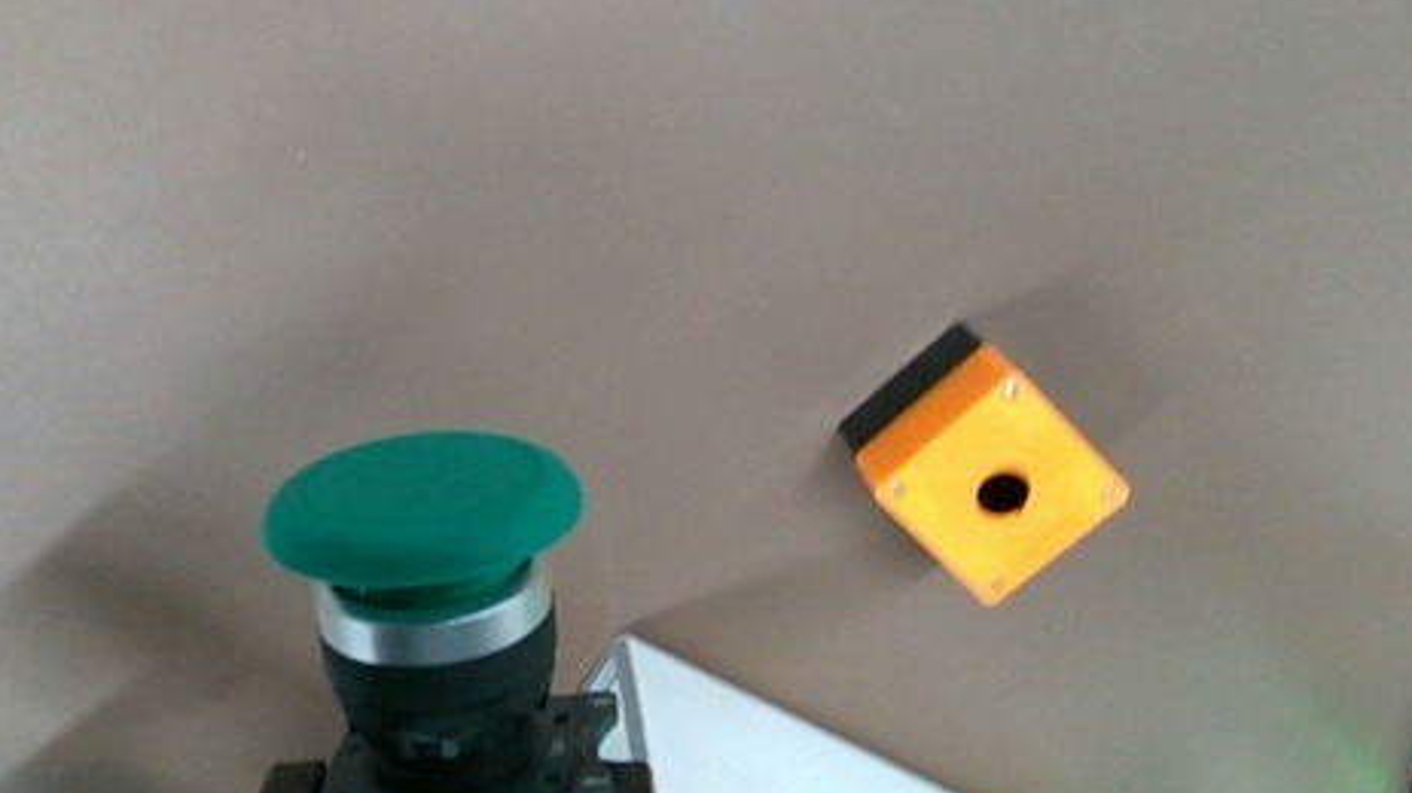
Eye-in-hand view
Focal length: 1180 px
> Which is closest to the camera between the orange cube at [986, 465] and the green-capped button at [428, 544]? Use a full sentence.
Between the orange cube at [986, 465] and the green-capped button at [428, 544], the one more in the foreground is the green-capped button.
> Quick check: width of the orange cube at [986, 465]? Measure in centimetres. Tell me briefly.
Width-wise, the orange cube at [986, 465] comes in at 9.7 cm.
